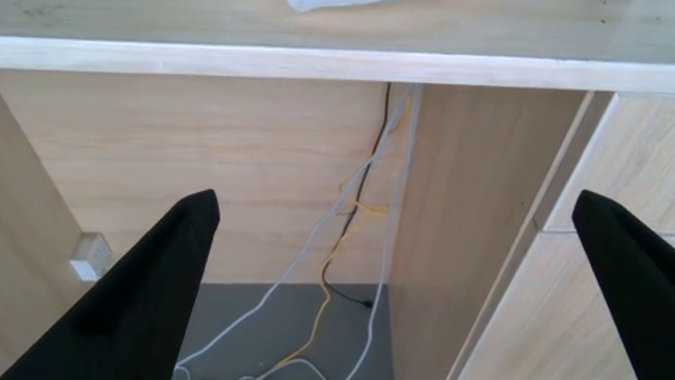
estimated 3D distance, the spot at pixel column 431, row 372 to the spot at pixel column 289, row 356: 20.8 inches
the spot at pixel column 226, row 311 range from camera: 48.7 inches
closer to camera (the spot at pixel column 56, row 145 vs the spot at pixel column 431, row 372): the spot at pixel column 431, row 372
